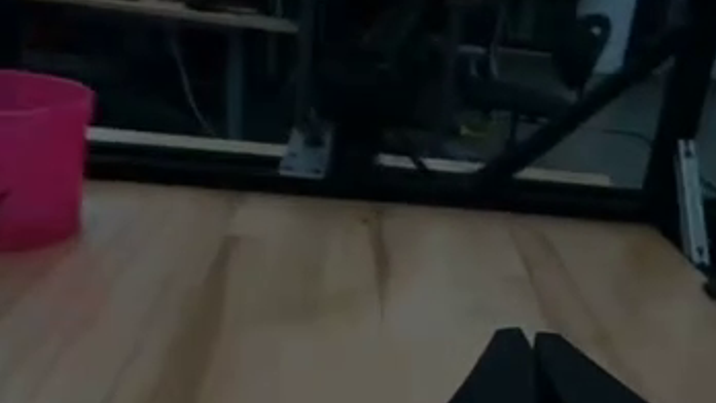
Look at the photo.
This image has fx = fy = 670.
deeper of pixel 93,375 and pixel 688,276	pixel 688,276
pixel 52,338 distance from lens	471 millimetres
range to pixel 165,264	581 millimetres
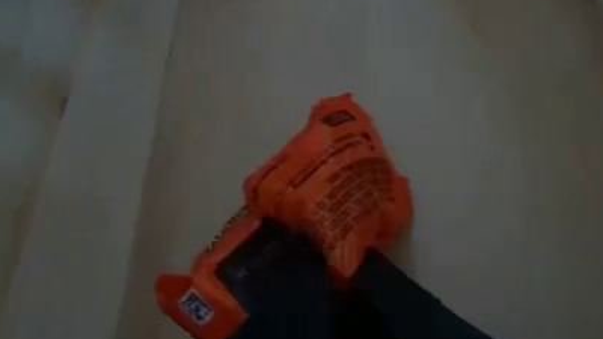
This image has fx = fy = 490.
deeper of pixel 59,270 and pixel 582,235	pixel 59,270
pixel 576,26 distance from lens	132 millimetres
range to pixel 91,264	147 millimetres
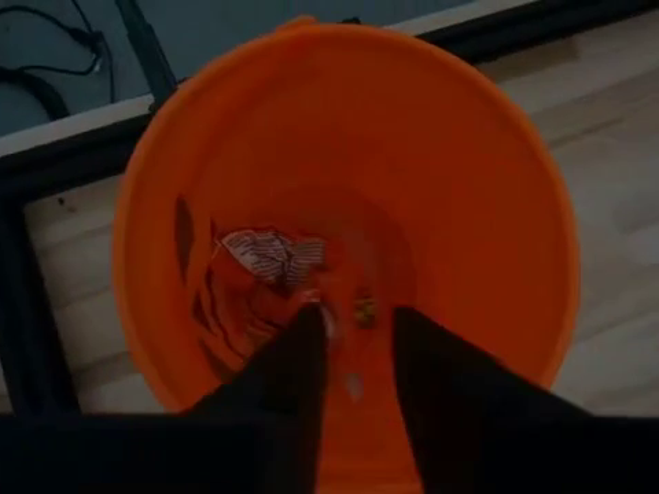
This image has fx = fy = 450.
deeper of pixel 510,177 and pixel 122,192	pixel 510,177
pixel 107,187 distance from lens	245 millimetres
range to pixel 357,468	135 millimetres
